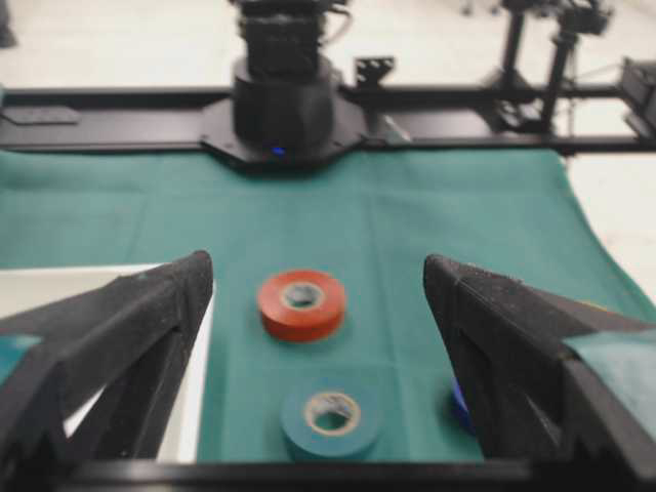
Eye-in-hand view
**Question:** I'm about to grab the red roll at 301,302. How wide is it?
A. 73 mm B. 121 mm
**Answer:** A. 73 mm

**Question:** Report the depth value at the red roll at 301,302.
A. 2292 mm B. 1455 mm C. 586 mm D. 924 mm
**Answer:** C. 586 mm

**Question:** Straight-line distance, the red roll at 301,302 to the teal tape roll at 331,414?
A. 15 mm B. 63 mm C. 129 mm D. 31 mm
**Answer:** C. 129 mm

